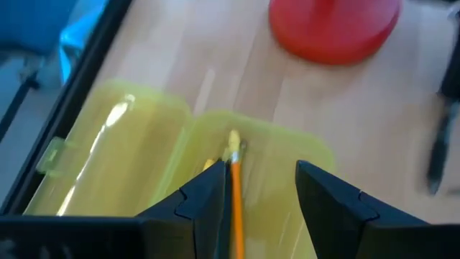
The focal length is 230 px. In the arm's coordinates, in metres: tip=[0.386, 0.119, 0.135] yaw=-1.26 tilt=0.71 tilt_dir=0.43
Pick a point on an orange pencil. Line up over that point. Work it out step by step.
Orange pencil: at (235, 194)
Going straight down, the gripper lands at: (256, 196)
Offset right in the image: about -0.022 m
Offset up in the image: about 0.002 m
Image right, in the arm's axes = (cos(yaw), sin(yaw)) = (cos(-1.26), sin(-1.26)) = (0.306, -0.952)
Image up, in the arm's axes = (-sin(yaw), cos(yaw)) = (0.952, 0.306)
Move = offset right * image right + offset up * image up = -0.022 * (0.306, -0.952) + 0.002 * (0.952, 0.306) = (-0.005, 0.022) m
Goal = tip + move = (0.386, 0.119) + (-0.005, 0.022) = (0.381, 0.141) m
Length of the move = sqrt((-0.005)^2 + 0.022^2) = 0.023 m
Lined up before the move (within 0.02 m)? 0.023 >= 0.02, so no
